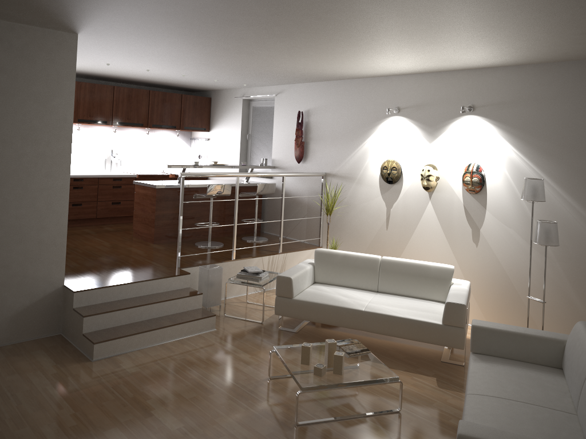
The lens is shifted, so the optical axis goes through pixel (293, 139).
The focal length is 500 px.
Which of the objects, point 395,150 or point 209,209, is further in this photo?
point 209,209

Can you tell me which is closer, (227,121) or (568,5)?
(568,5)

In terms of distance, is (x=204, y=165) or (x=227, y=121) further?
(x=227, y=121)

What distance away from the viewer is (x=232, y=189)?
7.55m

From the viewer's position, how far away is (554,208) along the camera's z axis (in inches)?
191

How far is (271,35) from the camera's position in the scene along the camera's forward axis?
435cm

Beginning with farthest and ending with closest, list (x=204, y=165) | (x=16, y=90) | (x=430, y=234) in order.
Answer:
(x=204, y=165) > (x=430, y=234) > (x=16, y=90)

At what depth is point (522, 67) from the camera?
203 inches

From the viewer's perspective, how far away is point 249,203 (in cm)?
778

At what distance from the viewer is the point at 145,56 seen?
5.76m

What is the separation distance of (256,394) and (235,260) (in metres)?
2.40

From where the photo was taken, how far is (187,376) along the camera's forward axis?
12.9 feet

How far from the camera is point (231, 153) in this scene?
28.7 feet

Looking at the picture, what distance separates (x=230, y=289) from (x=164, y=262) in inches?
33.8

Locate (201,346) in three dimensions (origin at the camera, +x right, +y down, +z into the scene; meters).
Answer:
(-0.83, 1.87, 4.52)

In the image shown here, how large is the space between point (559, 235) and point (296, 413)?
10.1 feet

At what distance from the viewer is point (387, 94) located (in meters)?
6.37

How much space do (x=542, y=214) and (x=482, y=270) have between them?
2.95ft

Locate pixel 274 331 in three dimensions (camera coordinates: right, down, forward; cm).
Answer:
(-18, 191, 497)

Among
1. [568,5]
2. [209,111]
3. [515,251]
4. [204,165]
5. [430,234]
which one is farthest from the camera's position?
[209,111]

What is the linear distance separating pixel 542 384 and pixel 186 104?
703cm

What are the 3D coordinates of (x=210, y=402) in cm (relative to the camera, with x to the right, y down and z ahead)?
(-58, 187, 357)

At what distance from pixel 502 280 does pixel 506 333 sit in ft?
5.44
